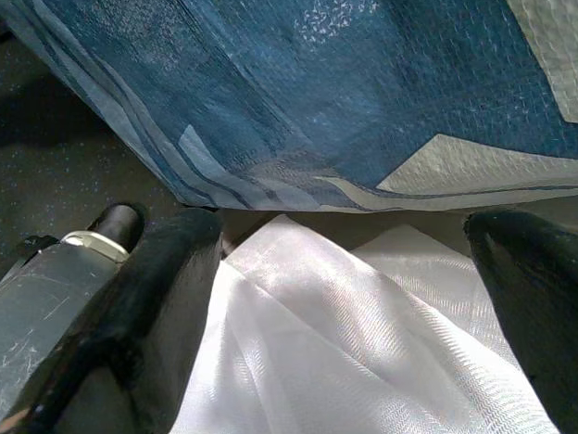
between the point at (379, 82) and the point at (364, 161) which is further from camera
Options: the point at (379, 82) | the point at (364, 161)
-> the point at (364, 161)
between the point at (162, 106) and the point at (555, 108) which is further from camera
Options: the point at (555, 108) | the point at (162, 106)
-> the point at (162, 106)
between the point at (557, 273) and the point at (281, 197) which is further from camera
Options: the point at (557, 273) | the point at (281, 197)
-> the point at (281, 197)
